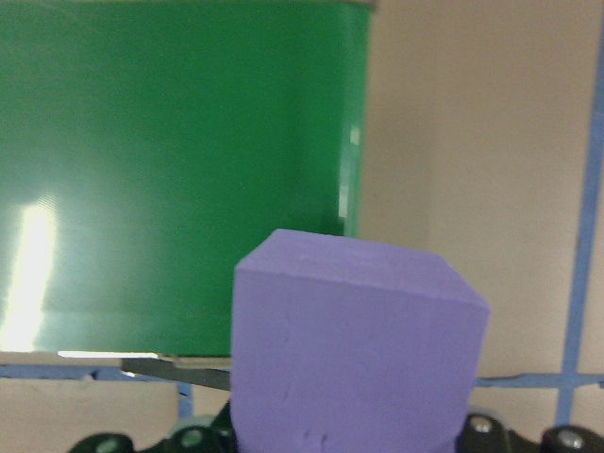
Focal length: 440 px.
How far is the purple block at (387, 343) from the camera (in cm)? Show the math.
True span: about 6.0 cm
Edge pixels: (232, 340), (480, 346)
Apparent span = sqrt((480 - 232)^2 + (346 - 340)^2) = 248 px
Distance = focal length * true span / apparent span = 440 * 6.0 / 248 = 10.6 cm
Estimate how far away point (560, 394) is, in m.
0.274
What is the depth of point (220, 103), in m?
0.178
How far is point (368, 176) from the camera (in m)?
0.252
